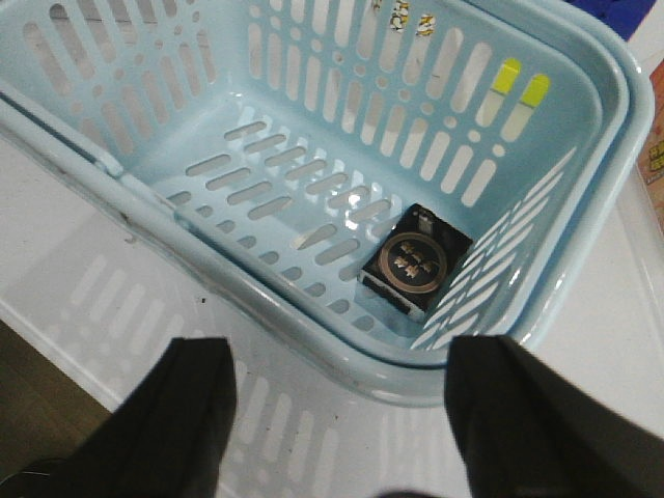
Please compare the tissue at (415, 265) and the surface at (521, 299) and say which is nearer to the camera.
the surface at (521, 299)
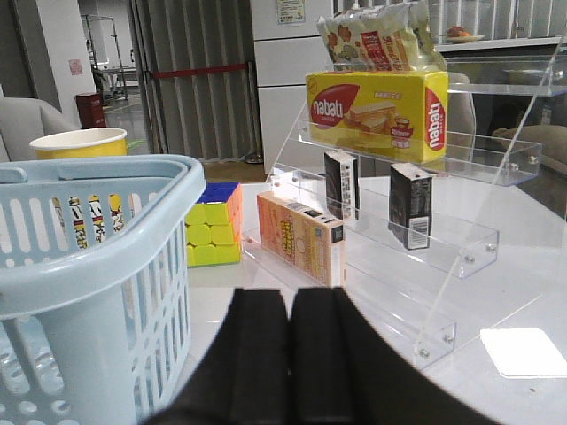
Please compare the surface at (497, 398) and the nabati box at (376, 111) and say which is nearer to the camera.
the surface at (497, 398)
